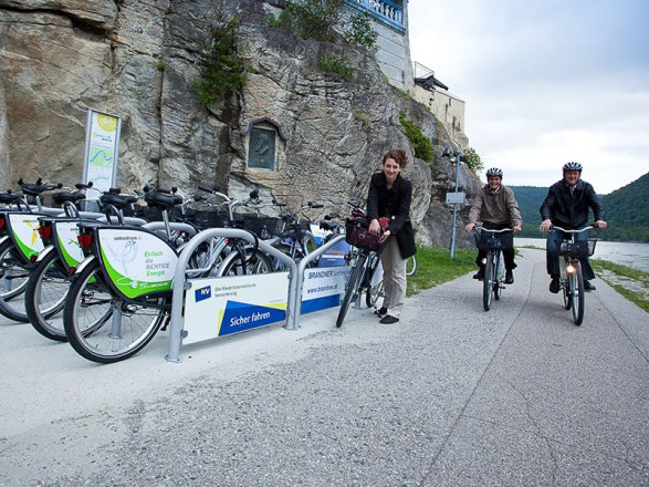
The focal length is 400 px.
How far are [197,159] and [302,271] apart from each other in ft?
30.3

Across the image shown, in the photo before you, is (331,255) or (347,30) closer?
(331,255)

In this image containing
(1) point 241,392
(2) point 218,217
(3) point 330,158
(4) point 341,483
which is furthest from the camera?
(3) point 330,158

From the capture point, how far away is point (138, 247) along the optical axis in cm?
297

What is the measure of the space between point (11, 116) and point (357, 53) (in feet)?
36.9

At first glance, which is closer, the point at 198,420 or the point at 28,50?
the point at 198,420

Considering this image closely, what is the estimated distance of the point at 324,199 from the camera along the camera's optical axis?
13.4m

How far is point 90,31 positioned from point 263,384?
39.9 feet

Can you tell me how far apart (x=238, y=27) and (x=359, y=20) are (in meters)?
7.71

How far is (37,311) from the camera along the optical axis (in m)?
3.02

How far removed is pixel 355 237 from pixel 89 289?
8.39 feet

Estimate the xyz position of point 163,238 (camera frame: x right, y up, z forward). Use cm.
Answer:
(-130, 4, 319)

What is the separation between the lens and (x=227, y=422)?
7.00 ft

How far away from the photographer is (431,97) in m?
37.3

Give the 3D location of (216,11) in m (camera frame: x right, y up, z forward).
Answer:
(-3.41, 7.26, 12.51)

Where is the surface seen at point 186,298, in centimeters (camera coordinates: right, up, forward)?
(-105, -41, 301)

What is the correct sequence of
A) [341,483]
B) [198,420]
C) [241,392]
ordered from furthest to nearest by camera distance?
[241,392], [198,420], [341,483]

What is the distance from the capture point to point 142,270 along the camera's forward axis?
9.77 feet

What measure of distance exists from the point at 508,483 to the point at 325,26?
16.3 metres

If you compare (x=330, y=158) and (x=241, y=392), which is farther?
(x=330, y=158)

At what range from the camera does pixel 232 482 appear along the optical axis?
1649 mm

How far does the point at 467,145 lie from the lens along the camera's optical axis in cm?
4257

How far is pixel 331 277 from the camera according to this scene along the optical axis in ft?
15.5
